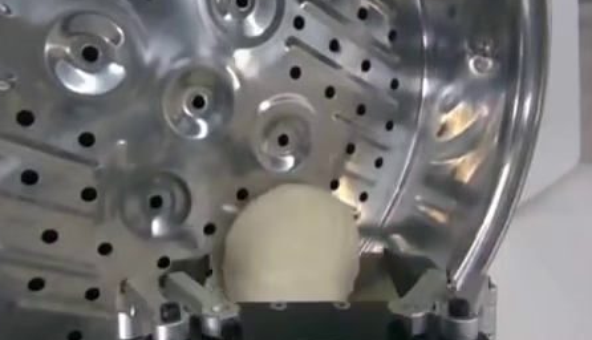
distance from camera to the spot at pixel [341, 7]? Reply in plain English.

Roughly 227 mm.

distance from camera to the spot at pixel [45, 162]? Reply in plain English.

Roughly 178 mm.

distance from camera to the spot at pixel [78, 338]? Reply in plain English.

Roughly 214 mm.

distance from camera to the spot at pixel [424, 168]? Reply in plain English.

Roughly 261 mm.

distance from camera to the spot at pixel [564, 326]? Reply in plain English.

Roughly 452 mm.

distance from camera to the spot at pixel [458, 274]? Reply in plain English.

Roughly 259 mm.

